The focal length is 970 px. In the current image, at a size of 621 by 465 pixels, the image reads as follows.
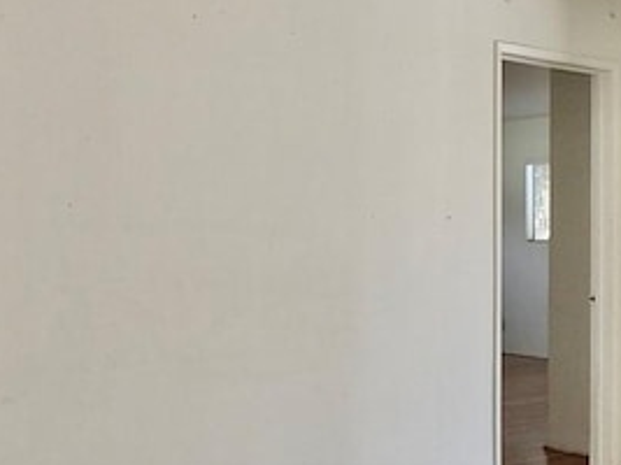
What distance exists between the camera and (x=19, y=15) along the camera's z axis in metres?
3.20

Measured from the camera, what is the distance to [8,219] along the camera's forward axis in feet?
10.4

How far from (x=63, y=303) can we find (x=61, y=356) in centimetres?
18

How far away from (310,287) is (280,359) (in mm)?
306

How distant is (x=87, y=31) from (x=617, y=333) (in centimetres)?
308

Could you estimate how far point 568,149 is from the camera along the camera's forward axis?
17.9 feet

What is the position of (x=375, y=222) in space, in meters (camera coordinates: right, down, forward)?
(0.27, -0.04, 3.99)

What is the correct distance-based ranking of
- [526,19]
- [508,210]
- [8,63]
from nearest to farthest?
[8,63], [526,19], [508,210]

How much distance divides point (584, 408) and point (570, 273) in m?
0.77

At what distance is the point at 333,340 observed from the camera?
3868mm

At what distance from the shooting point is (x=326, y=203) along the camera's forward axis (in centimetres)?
385

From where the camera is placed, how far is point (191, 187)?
3523 mm

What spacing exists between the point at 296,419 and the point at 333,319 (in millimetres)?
419

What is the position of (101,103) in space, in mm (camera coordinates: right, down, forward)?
(-701, -436, 3343)

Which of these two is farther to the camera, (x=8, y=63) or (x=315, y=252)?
(x=315, y=252)

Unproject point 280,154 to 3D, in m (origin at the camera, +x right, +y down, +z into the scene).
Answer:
(-0.11, -0.30, 3.72)

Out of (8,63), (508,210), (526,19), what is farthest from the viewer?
(508,210)

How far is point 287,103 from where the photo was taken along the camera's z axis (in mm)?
3742

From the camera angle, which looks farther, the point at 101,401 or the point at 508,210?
the point at 508,210

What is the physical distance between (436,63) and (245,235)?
1218 millimetres

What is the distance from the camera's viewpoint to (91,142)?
131 inches

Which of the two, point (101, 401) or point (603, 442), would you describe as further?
point (603, 442)

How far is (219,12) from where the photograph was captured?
3586 mm
